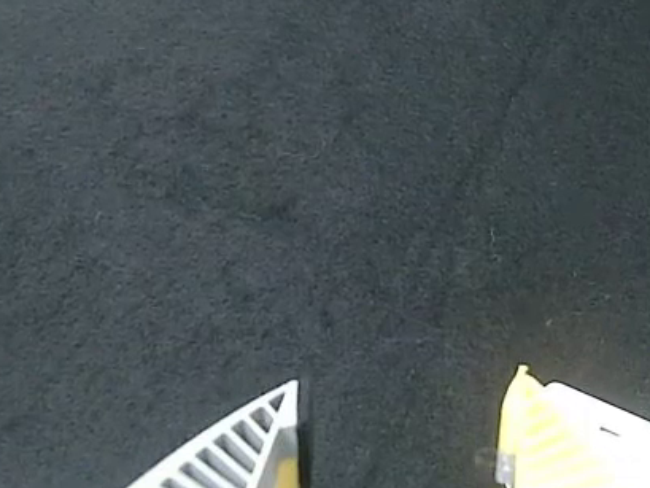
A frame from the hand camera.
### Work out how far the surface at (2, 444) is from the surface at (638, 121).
25.5cm.

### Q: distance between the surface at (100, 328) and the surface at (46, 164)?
7.1cm.

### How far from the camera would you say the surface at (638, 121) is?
29.1cm.

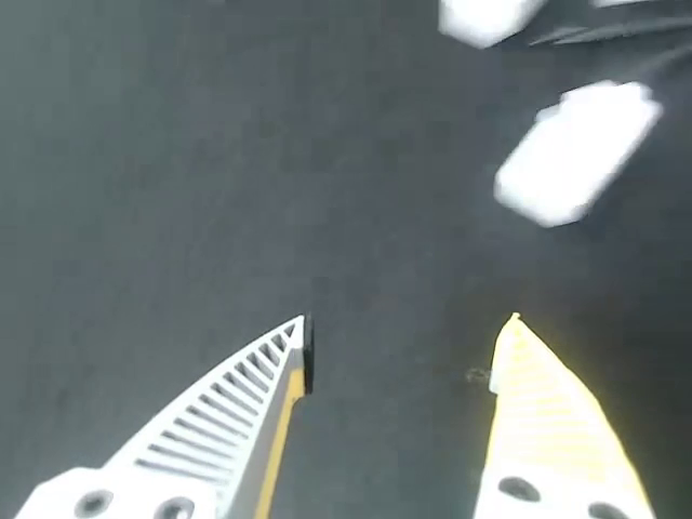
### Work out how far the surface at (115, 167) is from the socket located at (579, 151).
23.3cm.

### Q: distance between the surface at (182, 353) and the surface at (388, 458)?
10.4cm.

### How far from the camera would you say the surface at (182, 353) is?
22.8cm.

